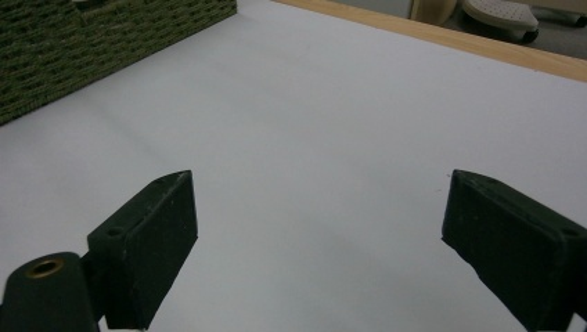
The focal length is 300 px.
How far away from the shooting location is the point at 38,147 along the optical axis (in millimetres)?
307

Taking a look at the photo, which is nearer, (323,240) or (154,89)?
(323,240)

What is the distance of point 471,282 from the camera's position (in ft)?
0.609

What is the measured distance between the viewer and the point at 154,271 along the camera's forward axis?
7.4cm

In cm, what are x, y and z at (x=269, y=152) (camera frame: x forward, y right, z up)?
(27.6, -2.2, 1.2)

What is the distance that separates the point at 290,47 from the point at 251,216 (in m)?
0.267

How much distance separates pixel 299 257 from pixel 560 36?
6.484ft

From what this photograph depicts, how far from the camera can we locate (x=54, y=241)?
0.230 m

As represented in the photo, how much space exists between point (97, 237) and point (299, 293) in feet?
0.488

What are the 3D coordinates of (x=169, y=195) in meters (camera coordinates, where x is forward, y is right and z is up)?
(0.082, -0.034, -0.008)

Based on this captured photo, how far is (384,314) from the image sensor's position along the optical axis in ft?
0.582

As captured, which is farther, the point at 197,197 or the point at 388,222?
the point at 197,197

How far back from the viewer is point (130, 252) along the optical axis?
6.5 centimetres

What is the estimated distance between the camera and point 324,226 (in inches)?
8.69

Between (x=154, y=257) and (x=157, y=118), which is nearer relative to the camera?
(x=154, y=257)

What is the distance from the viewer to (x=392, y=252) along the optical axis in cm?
20.3

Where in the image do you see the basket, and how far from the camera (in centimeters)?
[83,42], 35.7 centimeters

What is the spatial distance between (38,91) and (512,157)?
1.621 ft
